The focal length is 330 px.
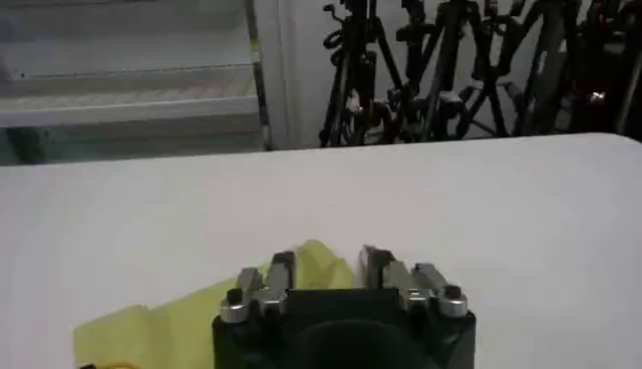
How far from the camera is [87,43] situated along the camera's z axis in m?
1.07

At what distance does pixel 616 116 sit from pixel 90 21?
1597 mm

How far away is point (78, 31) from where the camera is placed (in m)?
1.05

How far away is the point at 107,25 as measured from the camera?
104.2 cm

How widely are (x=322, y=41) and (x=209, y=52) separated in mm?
407

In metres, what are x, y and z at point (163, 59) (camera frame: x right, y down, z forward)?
(-0.519, -0.420, 1.057)

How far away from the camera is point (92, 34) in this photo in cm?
105.5

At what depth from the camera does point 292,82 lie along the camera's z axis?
127.5cm

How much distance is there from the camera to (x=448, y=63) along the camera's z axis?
0.94 m

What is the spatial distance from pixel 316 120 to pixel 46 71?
0.88m

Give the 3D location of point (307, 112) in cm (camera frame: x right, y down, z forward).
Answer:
(-7.1, -31.5, 134.7)

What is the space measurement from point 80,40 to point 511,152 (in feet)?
4.26

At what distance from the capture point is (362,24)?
78.2 centimetres

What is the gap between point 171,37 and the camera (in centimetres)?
106.2

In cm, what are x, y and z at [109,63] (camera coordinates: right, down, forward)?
(-67.7, -39.9, 103.3)

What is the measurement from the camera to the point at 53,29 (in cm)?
104.4
